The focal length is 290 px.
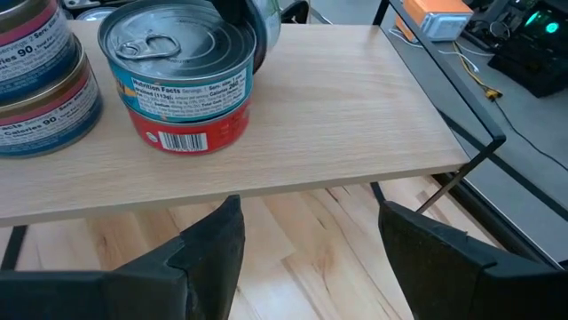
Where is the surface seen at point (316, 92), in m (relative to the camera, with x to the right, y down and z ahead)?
(0.026, -0.061, 0.252)

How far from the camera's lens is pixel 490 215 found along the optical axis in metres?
0.36

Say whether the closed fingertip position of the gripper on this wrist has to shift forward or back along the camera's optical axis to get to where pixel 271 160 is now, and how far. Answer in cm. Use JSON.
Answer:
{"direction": "forward", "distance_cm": 9.2}

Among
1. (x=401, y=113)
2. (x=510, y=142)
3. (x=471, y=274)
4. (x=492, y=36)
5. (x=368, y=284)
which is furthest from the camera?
(x=492, y=36)

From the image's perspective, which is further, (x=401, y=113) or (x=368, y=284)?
(x=368, y=284)

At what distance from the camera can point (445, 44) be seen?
2.34 m

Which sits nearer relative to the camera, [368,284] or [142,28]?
[142,28]

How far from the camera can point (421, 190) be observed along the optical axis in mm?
389

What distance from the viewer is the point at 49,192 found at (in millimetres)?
162

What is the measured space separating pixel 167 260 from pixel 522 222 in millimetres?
1798

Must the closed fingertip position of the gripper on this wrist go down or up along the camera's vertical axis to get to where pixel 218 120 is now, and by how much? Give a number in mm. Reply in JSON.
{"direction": "up", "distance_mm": 43}

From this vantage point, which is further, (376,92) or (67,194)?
(376,92)

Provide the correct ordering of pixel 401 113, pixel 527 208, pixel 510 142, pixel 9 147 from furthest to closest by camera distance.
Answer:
pixel 510 142 > pixel 527 208 > pixel 401 113 > pixel 9 147

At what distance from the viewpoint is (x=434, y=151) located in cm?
22.9

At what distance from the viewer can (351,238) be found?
1.093ft

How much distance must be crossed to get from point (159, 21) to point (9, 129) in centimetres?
9.9

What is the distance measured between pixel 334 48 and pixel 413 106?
0.328 feet

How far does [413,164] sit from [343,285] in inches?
6.14

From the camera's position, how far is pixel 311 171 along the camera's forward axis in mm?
201

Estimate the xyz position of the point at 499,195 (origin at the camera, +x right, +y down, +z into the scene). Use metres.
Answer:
(1.100, 0.174, 1.478)

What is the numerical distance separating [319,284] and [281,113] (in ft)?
0.60

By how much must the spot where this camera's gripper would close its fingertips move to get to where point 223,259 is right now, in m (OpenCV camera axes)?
(-0.029, 0.009, -0.028)

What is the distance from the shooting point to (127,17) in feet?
0.54

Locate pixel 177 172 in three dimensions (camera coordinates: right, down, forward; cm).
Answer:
(-6.9, 0.7, 18.2)

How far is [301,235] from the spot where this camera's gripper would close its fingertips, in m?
0.23

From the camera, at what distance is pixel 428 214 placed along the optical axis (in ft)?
1.20

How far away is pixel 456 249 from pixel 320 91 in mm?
204
